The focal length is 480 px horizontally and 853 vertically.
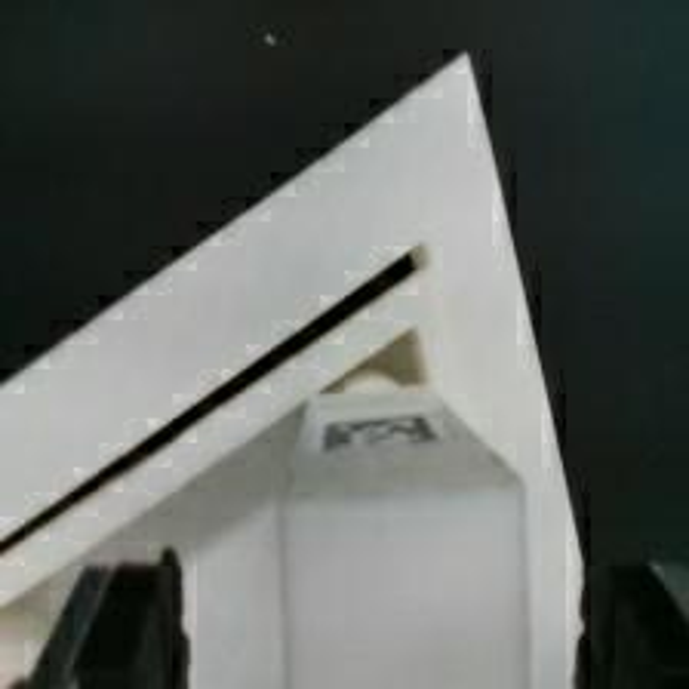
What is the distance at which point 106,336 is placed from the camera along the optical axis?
11.7cm

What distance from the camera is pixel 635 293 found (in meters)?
0.149

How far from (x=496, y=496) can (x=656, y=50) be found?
0.126m

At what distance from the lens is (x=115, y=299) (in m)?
0.146

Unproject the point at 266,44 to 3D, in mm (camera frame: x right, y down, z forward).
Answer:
(-25, -49, 144)

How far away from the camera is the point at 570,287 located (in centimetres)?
14.9

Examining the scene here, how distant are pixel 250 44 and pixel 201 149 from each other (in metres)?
0.023

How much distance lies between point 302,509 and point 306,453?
19 mm

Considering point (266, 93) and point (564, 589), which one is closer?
point (564, 589)

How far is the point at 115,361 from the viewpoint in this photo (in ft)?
0.385

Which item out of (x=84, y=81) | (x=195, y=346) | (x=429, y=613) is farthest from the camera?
(x=84, y=81)

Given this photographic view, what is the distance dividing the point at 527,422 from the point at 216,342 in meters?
0.077

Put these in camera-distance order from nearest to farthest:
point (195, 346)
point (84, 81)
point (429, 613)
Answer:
point (429, 613), point (195, 346), point (84, 81)

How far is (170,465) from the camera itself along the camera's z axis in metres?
0.118

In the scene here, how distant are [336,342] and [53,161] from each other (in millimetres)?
93

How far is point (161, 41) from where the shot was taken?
0.472 ft

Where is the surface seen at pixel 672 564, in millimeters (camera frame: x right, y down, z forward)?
(101, 40, 152)

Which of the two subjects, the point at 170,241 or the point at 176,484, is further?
the point at 170,241

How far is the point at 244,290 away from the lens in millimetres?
118

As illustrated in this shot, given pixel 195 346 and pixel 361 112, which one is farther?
pixel 361 112

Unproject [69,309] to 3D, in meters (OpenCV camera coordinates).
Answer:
(-0.084, -0.005, 0.146)

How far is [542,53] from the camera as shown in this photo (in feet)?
0.479

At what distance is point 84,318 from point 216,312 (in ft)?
0.181
